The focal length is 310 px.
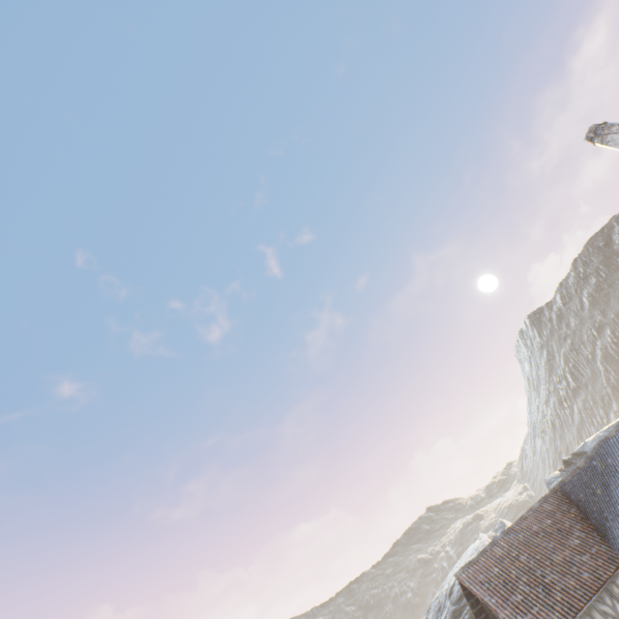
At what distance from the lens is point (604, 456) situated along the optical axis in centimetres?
1404

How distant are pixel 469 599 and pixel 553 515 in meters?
6.01

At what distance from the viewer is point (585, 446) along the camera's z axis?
29.0m

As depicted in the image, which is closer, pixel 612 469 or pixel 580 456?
pixel 612 469

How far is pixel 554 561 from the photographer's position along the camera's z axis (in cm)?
1383

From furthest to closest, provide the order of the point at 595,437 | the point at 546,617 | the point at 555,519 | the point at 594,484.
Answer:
1. the point at 595,437
2. the point at 555,519
3. the point at 594,484
4. the point at 546,617

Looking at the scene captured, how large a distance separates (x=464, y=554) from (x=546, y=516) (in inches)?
866

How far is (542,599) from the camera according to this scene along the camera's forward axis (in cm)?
1264

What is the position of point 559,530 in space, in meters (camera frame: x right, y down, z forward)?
(12.22, 10.80, 15.12)

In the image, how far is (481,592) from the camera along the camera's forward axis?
547 inches

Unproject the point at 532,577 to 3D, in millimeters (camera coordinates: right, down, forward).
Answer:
(9775, 11768, 13570)

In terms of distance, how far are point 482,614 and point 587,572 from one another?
18.2 ft

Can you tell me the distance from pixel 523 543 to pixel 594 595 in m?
3.20

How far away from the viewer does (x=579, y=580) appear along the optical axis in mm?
12711

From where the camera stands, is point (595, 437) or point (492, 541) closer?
point (492, 541)

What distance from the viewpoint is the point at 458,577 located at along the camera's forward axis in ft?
49.0

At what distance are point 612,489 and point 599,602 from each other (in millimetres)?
4291

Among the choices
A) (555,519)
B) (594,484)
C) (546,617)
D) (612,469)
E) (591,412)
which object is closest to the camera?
(546,617)

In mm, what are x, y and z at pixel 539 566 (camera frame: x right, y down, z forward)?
(10350, 11570, 13945)

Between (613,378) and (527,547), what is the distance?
87462 mm

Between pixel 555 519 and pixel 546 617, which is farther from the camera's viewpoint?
pixel 555 519

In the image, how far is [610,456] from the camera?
1370 centimetres

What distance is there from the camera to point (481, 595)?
543 inches
